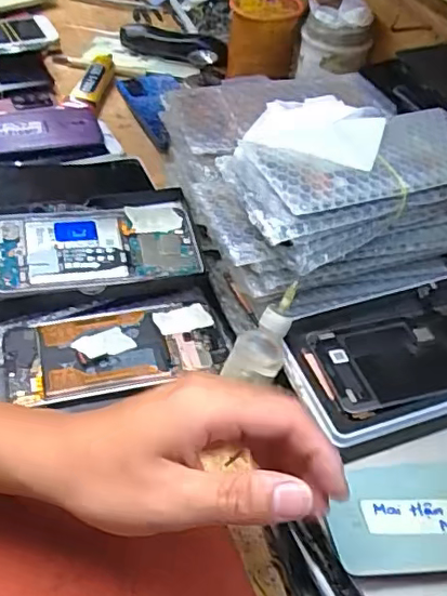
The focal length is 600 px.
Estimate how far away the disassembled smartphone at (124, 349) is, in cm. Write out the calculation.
Edge pixels: (0, 373), (230, 341)
Actual size parallel to the image plane: about 17.7 cm
Size in the image = sqrt((230 - 0)^2 + (373 - 341)^2) = 232 px
Distance from the camera = focal length * actual size / size in the image = 600 * 17.7 / 232 = 45.8 cm
